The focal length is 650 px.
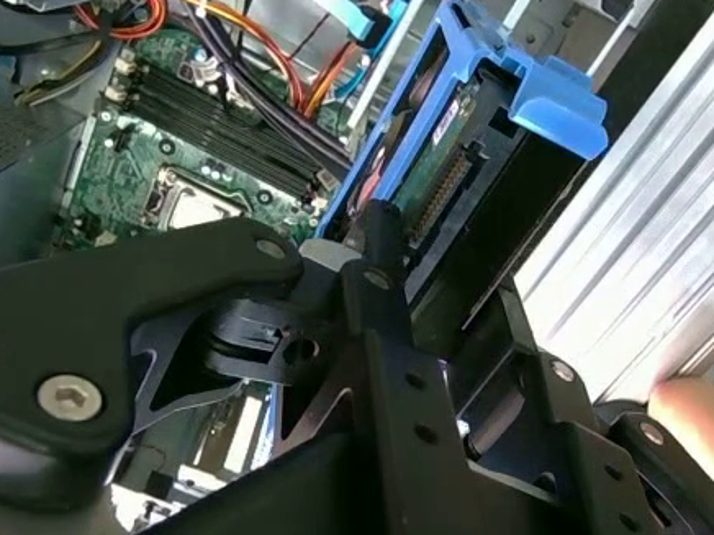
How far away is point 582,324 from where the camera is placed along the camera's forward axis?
521mm

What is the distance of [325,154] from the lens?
381 mm

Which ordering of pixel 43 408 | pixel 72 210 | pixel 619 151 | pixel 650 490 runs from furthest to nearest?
pixel 72 210 > pixel 619 151 > pixel 650 490 > pixel 43 408

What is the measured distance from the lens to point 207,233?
0.108 metres

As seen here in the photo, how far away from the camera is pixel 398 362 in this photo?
0.303 feet

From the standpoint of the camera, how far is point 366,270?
120 mm

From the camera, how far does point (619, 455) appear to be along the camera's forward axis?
9.6 centimetres

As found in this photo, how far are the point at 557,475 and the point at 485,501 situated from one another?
0.65 inches

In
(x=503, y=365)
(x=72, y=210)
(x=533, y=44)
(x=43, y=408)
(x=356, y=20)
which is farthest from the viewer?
(x=72, y=210)

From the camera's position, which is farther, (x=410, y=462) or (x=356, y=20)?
(x=356, y=20)

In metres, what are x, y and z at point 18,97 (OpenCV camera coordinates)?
(-0.220, -0.111, 0.436)

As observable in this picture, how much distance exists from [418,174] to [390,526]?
96 millimetres

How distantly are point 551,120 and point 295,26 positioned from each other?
343 mm

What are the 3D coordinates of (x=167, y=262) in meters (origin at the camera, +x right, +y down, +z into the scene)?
(-0.028, -0.001, 0.097)

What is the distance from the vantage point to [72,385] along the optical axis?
71 millimetres

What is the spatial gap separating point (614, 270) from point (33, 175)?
0.416 metres

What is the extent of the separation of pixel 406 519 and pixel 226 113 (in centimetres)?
39.7

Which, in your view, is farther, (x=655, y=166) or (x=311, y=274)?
(x=655, y=166)

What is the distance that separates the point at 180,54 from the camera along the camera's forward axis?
0.429 m

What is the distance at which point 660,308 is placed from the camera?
1.671 feet

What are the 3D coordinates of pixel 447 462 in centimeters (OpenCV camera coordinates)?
(1.1, 2.4, 7.8)

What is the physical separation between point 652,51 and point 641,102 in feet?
0.066

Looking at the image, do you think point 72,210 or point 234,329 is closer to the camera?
point 234,329
